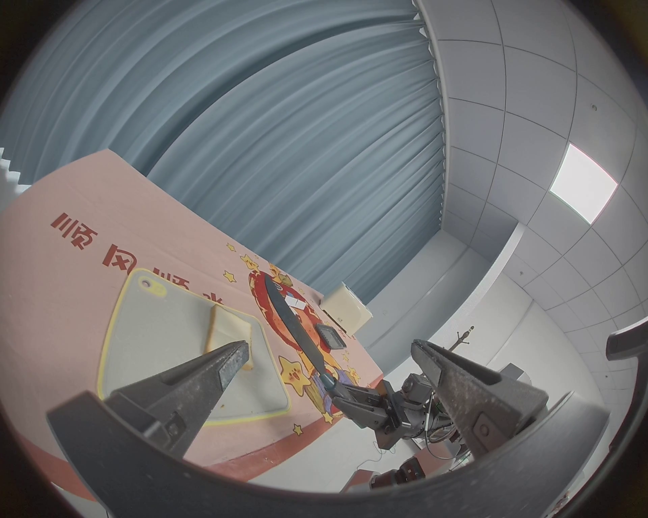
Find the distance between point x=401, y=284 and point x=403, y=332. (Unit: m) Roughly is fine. Roughly 0.83 m in a straight line.
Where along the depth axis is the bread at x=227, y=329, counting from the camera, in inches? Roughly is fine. I'd say 9 in.
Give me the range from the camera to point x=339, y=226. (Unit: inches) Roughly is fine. 61 in or so.
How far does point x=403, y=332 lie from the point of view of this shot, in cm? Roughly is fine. About 257 cm.
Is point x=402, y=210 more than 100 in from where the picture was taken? nope
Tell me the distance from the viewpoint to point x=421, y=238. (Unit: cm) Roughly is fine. Approximately 273 cm.
